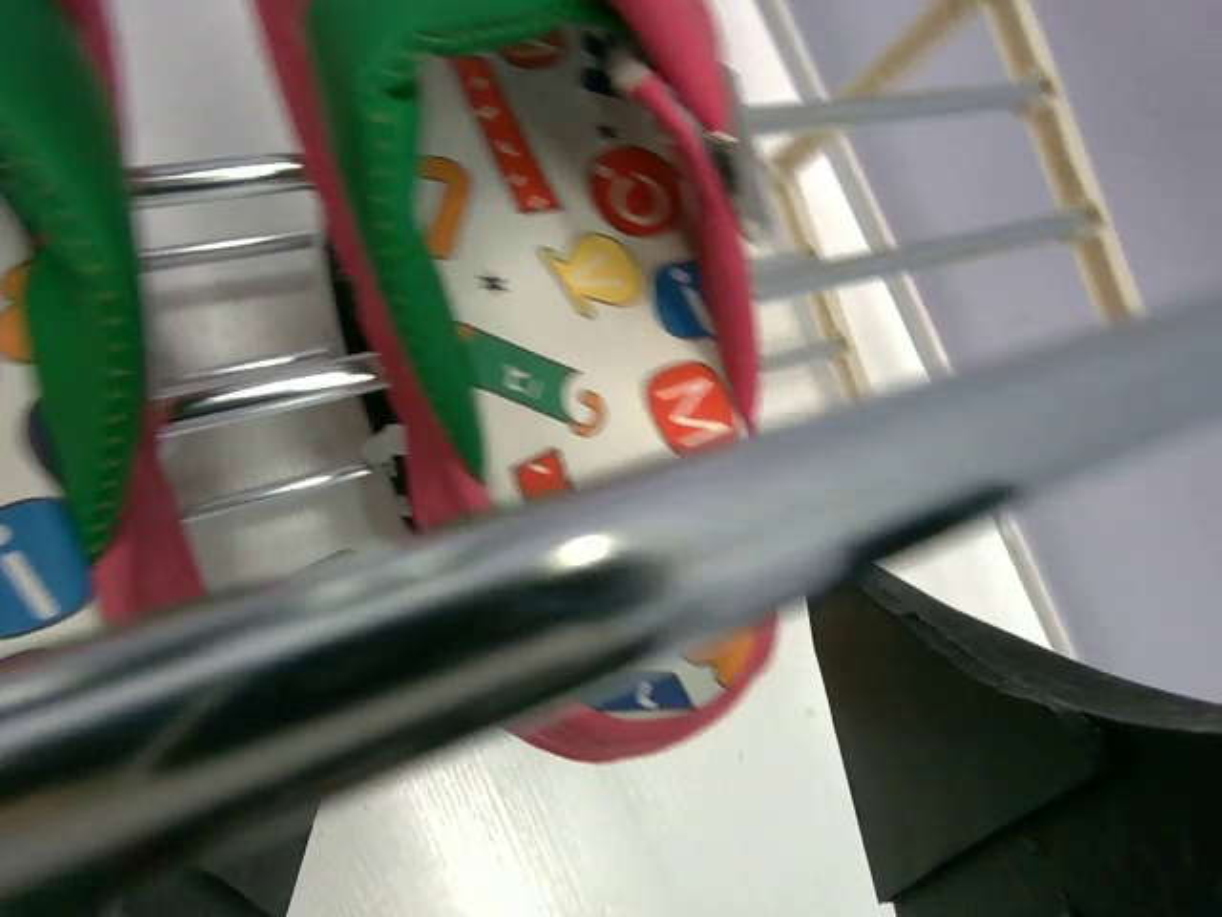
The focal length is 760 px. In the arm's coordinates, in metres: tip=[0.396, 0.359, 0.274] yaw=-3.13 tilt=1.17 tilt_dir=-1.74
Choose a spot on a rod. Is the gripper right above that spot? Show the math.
Rod: at (573, 593)
Spot straight below the gripper: (588, 561)
Offset right in the picture ≈ -0.016 m
Offset up in the picture ≈ -0.011 m
Picture right, in the arm's axes = (cos(yaw), sin(yaw)) = (cos(-3.13), sin(-3.13)) = (-1.000, -0.012)
Picture up, in the arm's axes = (-sin(yaw), cos(yaw)) = (0.012, -1.000)
Move = offset right · picture right + offset up · picture up = -0.016 · (-1.000, -0.012) + (-0.011) · (0.012, -1.000) = (0.016, 0.011) m
Goal = tip + move = (0.396, 0.359) + (0.016, 0.011) = (0.412, 0.370) m
Length of the move = √(0.016² + 0.011²) = 0.019 m
Lined up (within 0.02 m)? 0.019 < 0.02, so yes
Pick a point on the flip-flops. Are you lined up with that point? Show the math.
Flip-flops: at (573, 249)
Spot straight below the gripper: (588, 561)
Offset right in the picture ≈ 0.000 m
Offset up in the picture ≈ 0.073 m
Picture right, in the arm's axes = (cos(yaw), sin(yaw)) = (cos(-3.13), sin(-3.13)) = (-1.000, -0.012)
Picture up, in the arm's axes = (-sin(yaw), cos(yaw)) = (0.012, -1.000)
Move = offset right · picture right + offset up · picture up = 0.000 · (-1.000, -0.012) + 0.073 · (0.012, -1.000) = (0.001, -0.073) m
Goal = tip + move = (0.396, 0.359) + (0.001, -0.073) = (0.397, 0.286) m
Length of the move = √(0.001² + (-0.073)²) = 0.073 m
Lined up (within 0.02 m)? 0.073 ≥ 0.02, so no
